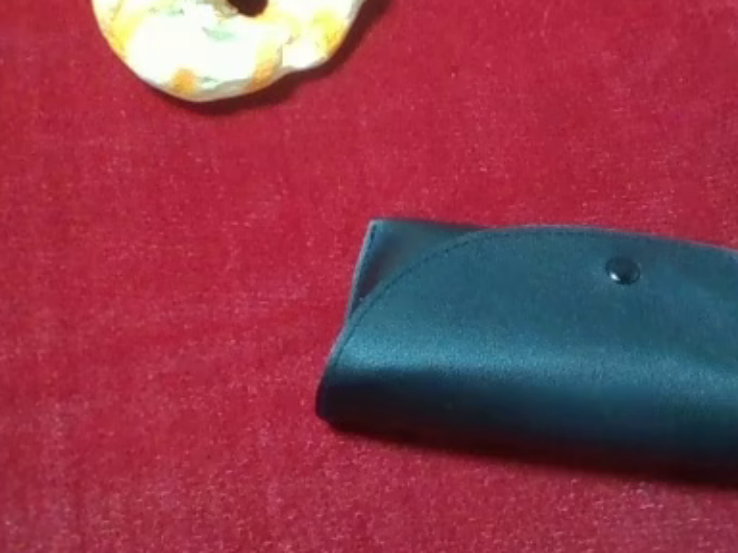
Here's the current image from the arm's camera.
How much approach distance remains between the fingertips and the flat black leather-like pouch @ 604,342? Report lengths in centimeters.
18.3

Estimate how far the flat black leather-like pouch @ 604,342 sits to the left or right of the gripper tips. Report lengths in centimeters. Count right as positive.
6.9

